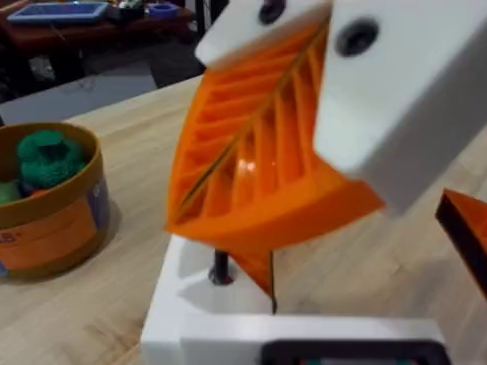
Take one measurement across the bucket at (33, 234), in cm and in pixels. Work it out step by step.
True size ~ 15.5 cm
Opposite edges: (28, 124), (28, 278)
Apparent size = 278 - 124 = 154 px
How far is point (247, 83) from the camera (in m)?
0.14
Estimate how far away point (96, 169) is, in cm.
33.2
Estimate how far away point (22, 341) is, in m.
0.30
